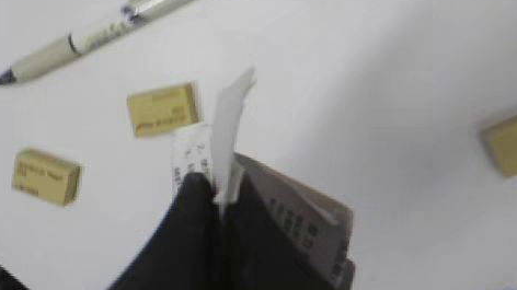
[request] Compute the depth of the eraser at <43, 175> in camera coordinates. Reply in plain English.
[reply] In this image, the depth of the eraser at <43, 175> is roughly 28.6 cm.
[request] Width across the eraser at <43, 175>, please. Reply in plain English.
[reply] For the eraser at <43, 175>, the width is 2.4 cm.
